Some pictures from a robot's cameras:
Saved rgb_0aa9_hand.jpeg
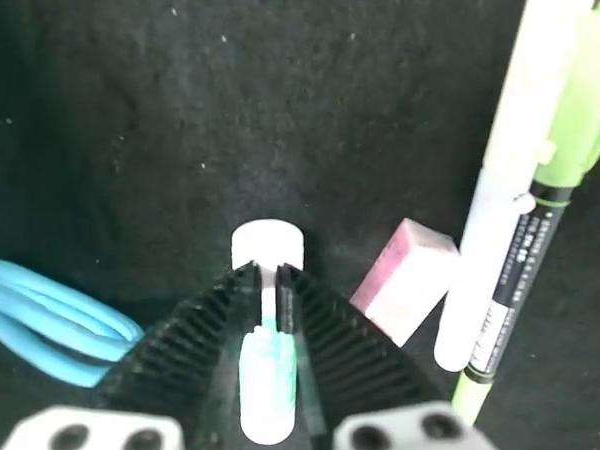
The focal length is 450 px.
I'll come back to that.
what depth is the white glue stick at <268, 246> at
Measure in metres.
0.130 meters
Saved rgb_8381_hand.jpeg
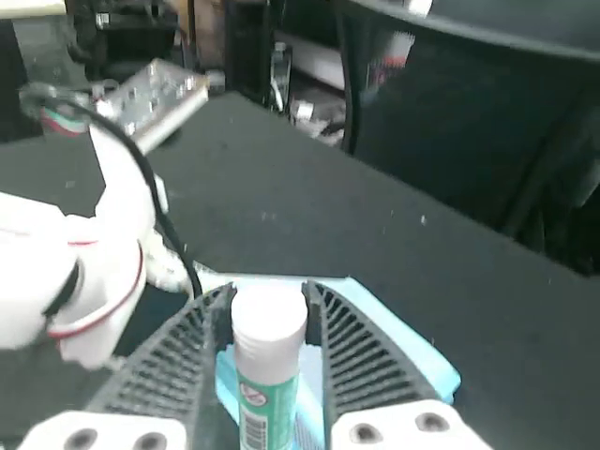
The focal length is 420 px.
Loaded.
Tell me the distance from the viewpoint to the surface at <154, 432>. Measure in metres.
0.071 meters
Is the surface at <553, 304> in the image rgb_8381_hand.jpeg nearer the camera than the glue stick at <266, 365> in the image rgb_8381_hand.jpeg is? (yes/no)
no
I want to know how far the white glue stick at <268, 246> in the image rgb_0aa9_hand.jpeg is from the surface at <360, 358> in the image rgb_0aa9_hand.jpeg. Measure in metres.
0.046 meters
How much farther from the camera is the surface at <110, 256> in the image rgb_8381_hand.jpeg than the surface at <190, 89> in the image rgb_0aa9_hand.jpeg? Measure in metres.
0.029 meters
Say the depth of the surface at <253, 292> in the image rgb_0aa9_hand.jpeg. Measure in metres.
0.117 meters
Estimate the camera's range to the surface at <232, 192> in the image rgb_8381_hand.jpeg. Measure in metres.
0.488 meters
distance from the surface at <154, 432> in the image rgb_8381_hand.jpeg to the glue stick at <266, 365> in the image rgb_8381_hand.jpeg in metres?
0.048 meters
